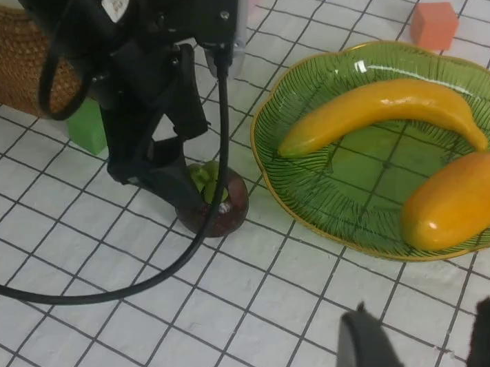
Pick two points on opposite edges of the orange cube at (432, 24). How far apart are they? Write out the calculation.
Real size: about 4.6 cm
Opposite edges: (412, 20), (456, 29)
Apparent size = sqrt((456 - 412)^2 + (29 - 20)^2) = 45 px
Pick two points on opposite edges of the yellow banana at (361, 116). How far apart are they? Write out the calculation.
Real size: about 15.8 cm
Opposite edges: (298, 119), (471, 113)
Apparent size = sqrt((471 - 298)^2 + (119 - 113)^2) = 173 px
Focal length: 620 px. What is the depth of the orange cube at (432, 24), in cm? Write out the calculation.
Distance from the camera = focal length * real size / apparent size = 620 * 4.6 / 45 = 63.4 cm
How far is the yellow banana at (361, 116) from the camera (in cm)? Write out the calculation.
Distance from the camera = focal length * real size / apparent size = 620 * 15.8 / 173 = 56.6 cm
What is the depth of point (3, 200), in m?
0.595
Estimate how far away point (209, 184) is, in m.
0.517
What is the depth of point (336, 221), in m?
0.556
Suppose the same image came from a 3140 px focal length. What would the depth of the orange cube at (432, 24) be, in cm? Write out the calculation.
Distance from the camera = focal length * real size / apparent size = 3140 * 4.6 / 45 = 321.0 cm
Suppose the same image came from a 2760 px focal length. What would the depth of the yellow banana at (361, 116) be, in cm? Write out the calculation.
Distance from the camera = focal length * real size / apparent size = 2760 * 15.8 / 173 = 252.1 cm
